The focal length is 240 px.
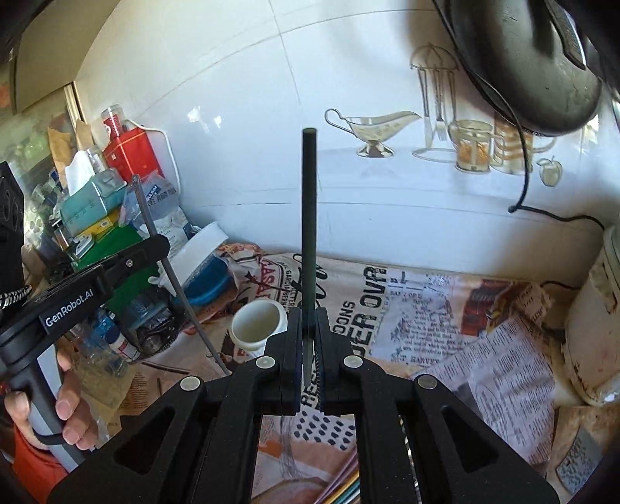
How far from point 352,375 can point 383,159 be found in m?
0.316

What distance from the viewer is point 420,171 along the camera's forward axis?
298mm

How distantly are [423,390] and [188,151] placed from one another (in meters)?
0.554

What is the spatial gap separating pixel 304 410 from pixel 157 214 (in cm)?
46.3

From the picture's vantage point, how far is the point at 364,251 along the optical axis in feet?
1.443

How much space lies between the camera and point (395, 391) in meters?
0.067

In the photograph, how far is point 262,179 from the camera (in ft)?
1.402

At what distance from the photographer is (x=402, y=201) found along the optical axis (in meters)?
0.342

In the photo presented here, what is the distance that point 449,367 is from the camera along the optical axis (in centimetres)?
29.1

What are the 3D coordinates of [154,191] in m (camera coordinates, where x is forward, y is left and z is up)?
(0.443, 0.331, 0.143)

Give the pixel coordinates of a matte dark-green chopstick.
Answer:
(309,202)

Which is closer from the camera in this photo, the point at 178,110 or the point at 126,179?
the point at 178,110

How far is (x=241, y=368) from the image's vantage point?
7.4 cm

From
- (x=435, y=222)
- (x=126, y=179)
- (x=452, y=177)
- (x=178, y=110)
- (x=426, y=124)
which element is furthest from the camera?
(x=126, y=179)

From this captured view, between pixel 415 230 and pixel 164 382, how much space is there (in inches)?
21.92

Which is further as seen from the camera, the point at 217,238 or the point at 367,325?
the point at 217,238

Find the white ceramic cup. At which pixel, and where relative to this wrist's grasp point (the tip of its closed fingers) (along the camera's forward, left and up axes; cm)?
(259, 324), offset (24.8, 7.4, -7.5)

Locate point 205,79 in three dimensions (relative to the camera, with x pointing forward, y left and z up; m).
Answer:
(0.315, 0.174, 0.315)

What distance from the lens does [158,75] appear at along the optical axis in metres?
0.327
